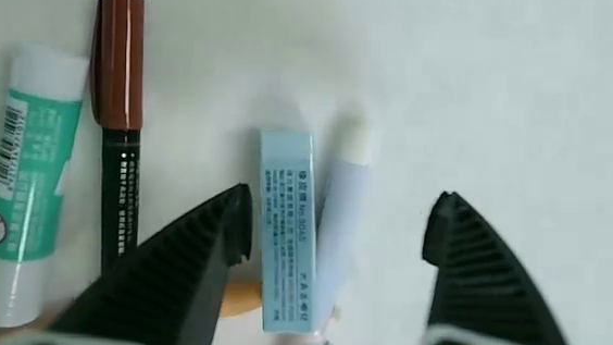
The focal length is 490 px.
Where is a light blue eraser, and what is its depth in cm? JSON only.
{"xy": [287, 226], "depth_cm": 14.9}
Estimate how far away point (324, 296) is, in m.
0.18
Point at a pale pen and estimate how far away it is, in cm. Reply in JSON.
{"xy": [343, 182], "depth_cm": 17.4}
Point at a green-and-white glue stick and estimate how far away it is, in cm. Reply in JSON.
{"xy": [27, 182], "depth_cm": 13.9}
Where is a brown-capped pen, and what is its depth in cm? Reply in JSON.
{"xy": [117, 116], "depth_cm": 14.3}
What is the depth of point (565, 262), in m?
0.19
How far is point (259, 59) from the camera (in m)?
0.17
